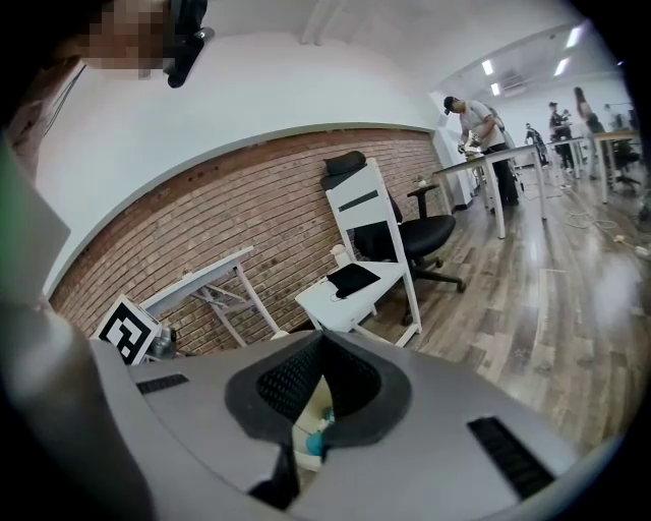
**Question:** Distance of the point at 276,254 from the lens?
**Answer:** The camera's distance to the point at 276,254 comes out to 39.7 in.

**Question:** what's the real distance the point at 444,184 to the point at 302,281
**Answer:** The point at 444,184 and the point at 302,281 are 99.5 in apart.

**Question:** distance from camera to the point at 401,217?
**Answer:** The point at 401,217 lies at roughly 44.2 in from the camera.

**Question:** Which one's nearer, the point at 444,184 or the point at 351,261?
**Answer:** Between the point at 444,184 and the point at 351,261, the one more in the foreground is the point at 351,261.

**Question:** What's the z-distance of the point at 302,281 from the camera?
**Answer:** The distance from the camera to the point at 302,281 is 43.0 in.

